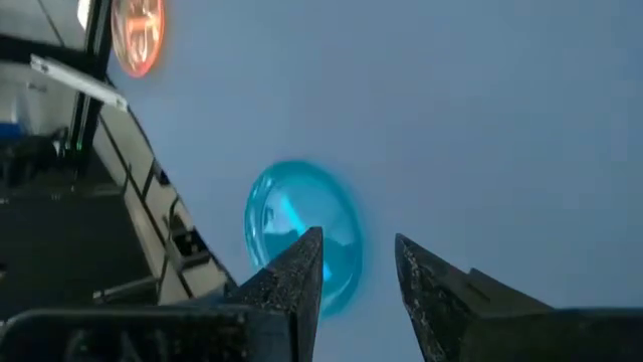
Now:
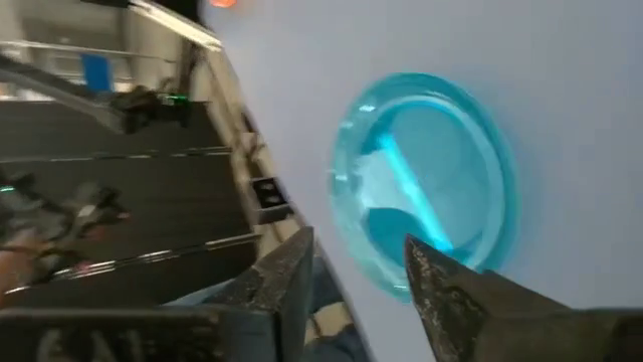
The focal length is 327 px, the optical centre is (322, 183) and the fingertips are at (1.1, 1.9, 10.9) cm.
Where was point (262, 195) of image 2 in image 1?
[187, 245]
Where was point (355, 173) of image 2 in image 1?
[262, 228]
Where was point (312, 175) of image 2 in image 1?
[229, 228]
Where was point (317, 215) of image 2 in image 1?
[235, 260]
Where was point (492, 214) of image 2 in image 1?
[350, 261]
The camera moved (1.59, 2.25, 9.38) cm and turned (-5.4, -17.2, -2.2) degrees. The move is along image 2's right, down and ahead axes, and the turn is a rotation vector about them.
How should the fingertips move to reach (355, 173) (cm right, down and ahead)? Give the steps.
In image 1: (262, 228)
Lens distortion: small
Corrected for the turn = (262, 228) rotated by (5.4, 17.2, 2.2) degrees = (360, 196)
Disparity in y = 196 - 173 = 23 px
Pixels from centre = 196 - 183 = 13 px
Depth = (focal length * move down - pixels from centre * move ahead) / disparity = (327 * 2.25 - 13 * 9.38) / 23 = (735.75 - 121.94) / 23 = 613.81 / 23 = 26.7 cm
Right of the camera = (x - centre x) * depth / focal length = (355 - 322) * 26.7 / 327 = 2.7 cm
Down from the camera = (y - centre y) * depth / focal length = (173 - 183) * 26.7 / 327 = -0.8 cm
From the fingertips = (right, down, depth) - fingertips = (2.7, -0.8, 26.7) - (1.1, 1.9, 10.9) = (1.6, -2.7, 15.8) cm
Would closing now pinch that exact spot? no
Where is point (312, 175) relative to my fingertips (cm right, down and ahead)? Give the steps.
In image 1: (229, 228)
Lens distortion: small
Corrected for the turn = (229, 228) rotated by (5.4, 17.2, 2.2) degrees = (329, 194)
Disparity in y = 194 - 175 = 19 px
Pixels from centre = 194 - 183 = 11 px
Depth = (focal length * move down - pixels from centre * move ahead) / disparity = (327 * 2.25 - 11 * 9.38) / 19 = (735.75 - 103.18) / 19 = 632.57 / 19 = 33.3 cm
Right of the camera = (x - centre x) * depth / focal length = (312 - 322) * 33.3 / 327 = -1.0 cm
Down from the camera = (y - centre y) * depth / focal length = (175 - 183) * 33.3 / 327 = -0.8 cm
From the fingertips = (right, down, depth) - fingertips = (-1.0, -0.8, 33.3) - (1.1, 1.9, 10.9) = (-2.1, -2.7, 22.4) cm
Would closing now pinch that exact spot? no
